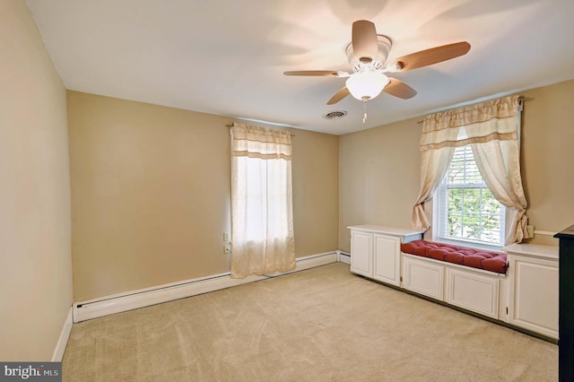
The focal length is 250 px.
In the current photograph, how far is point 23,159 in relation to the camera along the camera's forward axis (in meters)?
1.38

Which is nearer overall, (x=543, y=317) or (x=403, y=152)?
(x=543, y=317)

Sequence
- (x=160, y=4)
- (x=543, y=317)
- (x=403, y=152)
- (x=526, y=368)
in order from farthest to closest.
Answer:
(x=403, y=152)
(x=543, y=317)
(x=526, y=368)
(x=160, y=4)

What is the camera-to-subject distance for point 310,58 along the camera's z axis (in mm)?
2039

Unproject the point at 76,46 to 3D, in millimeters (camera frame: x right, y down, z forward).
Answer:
(-1555, -1071, 1869)

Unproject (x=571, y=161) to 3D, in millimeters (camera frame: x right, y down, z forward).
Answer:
(2786, -285, 2473)

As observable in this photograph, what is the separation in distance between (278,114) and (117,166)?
2.10 meters

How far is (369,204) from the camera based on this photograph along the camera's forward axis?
174 inches

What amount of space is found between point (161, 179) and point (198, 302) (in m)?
1.58

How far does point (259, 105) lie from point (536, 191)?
3214 mm

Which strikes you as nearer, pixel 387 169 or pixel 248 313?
pixel 248 313

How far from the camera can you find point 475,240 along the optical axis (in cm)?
318

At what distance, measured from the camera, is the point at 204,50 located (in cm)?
194

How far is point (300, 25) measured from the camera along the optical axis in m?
1.63

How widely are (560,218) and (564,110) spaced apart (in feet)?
3.52

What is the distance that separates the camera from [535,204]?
268 centimetres

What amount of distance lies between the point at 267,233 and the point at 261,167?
1.02 metres

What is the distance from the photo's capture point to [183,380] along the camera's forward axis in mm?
1807

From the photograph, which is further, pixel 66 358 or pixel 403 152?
pixel 403 152

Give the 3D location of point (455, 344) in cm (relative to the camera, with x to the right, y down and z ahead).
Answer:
(147, 134, 221)

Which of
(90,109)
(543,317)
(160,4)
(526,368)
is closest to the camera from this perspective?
(160,4)

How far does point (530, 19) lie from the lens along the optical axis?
157 centimetres

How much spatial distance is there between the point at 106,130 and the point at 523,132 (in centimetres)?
459
